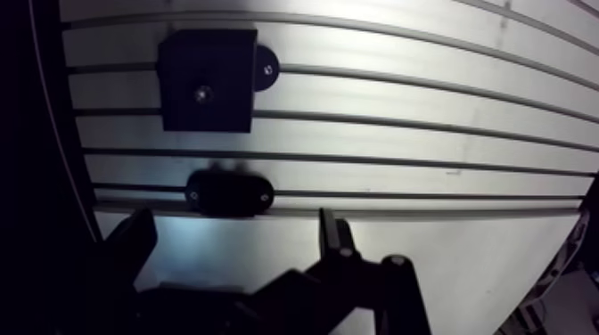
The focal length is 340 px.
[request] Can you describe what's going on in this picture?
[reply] A dark gripper reaches in from the bottom of the view towards a pale, grooved panel. Two dark fixtures are mounted on the panel, one boxy and one low and rounded. The surroundings are mostly in shadow, with a bit of clutter at the lower right.
[request] Taking 7 inches as the threshold, is the spot at (537, 68) beyond it from the camera?
[reply] yes
[request] Tell me how far it is between the spot at (537, 280) and the flange ear near (267, 64). (in inches) A rough figure will do.
[reply] 27 inches
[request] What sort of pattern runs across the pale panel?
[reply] Long parallel dark grooves
[request] How far is the flange ear near (267, 64) from where the picture was taken (inches)? A rough figure will do.
[reply] 12 inches
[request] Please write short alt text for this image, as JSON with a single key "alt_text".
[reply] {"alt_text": "Dark robot gripper in front of a pale slotted panel with two black fixtures attached"}
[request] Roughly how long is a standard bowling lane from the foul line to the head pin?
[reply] It is about 60 feet, or a little over 18 metres.
